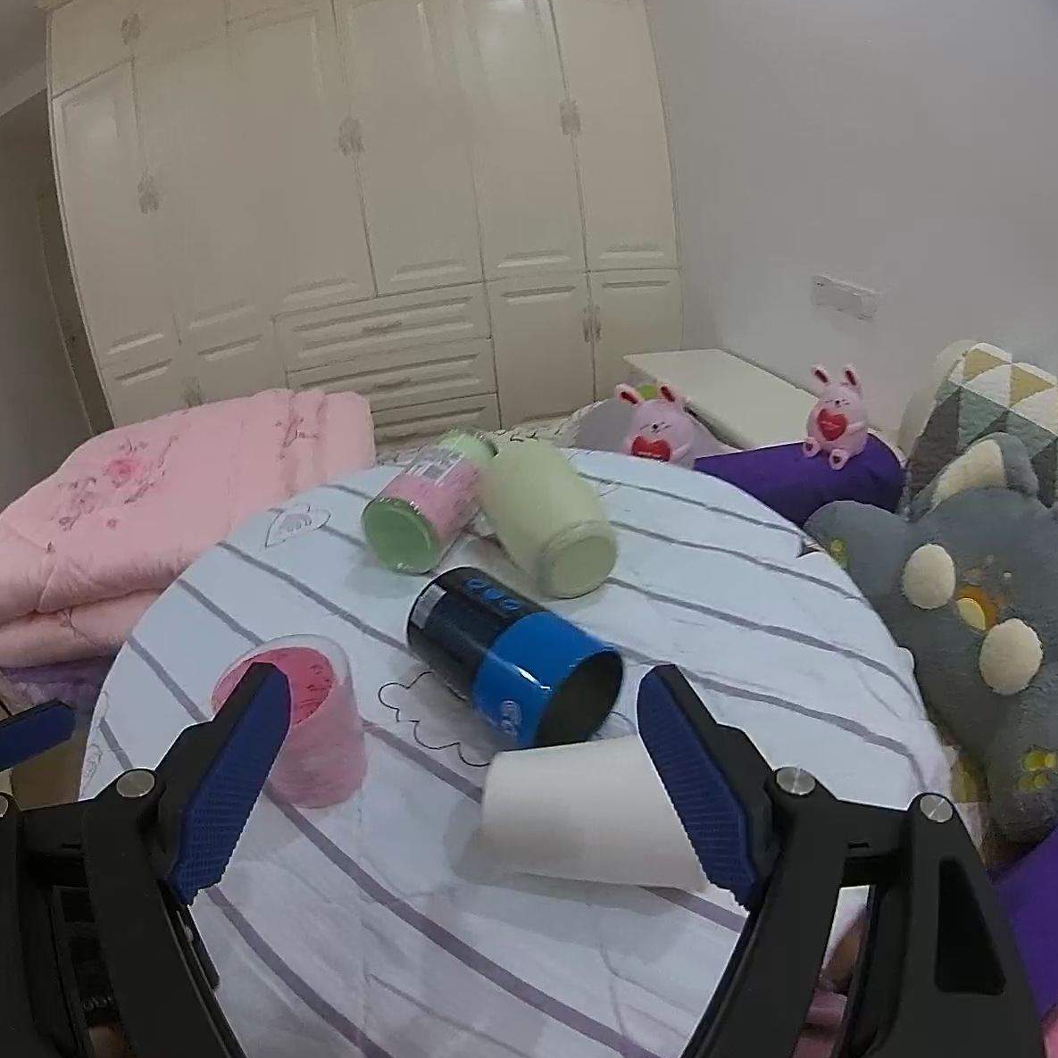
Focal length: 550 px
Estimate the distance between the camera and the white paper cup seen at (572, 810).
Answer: 17.8 cm
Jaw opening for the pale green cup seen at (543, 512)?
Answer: 7.4 cm
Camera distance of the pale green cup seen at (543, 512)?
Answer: 36.0 cm
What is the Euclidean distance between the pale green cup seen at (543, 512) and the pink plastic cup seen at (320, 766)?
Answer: 21.3 cm
